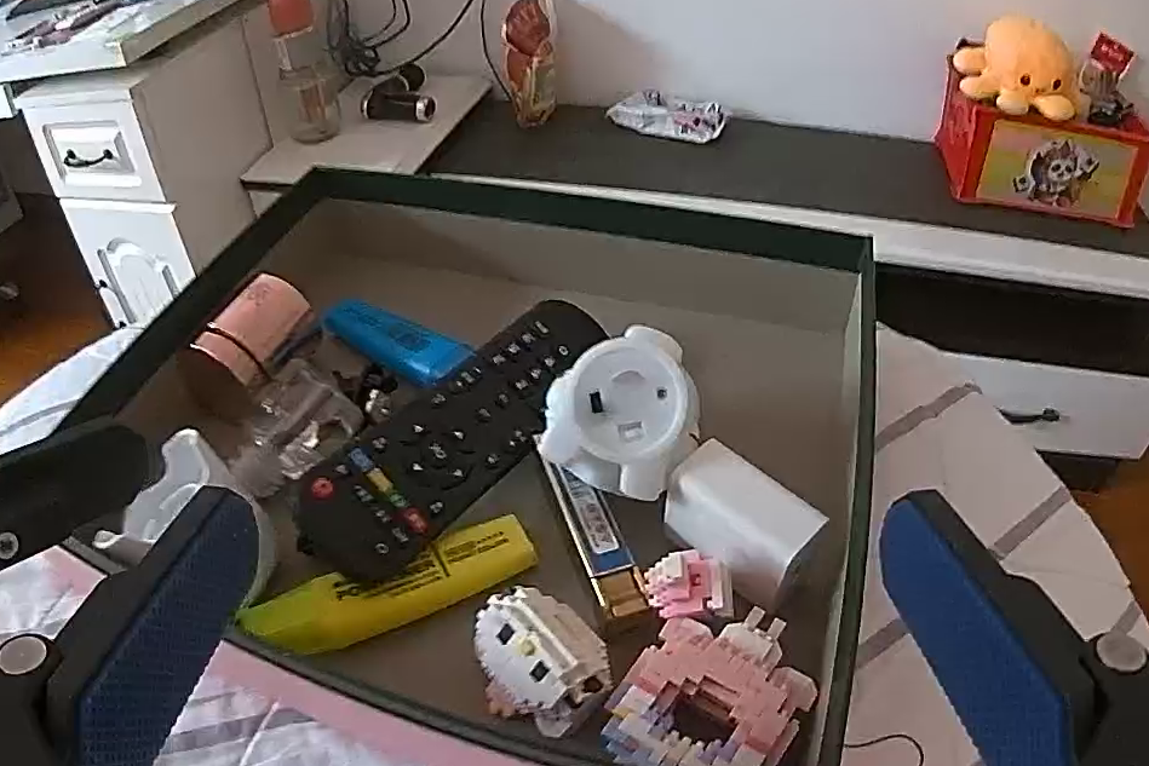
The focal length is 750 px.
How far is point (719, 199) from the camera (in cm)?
102.3
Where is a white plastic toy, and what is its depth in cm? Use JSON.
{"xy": [621, 415], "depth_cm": 23.1}
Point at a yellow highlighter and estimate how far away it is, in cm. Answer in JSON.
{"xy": [332, 611], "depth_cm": 21.6}
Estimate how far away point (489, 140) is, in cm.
120.5
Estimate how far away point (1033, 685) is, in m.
0.066
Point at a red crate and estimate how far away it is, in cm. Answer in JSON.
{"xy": [1032, 163], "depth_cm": 92.6}
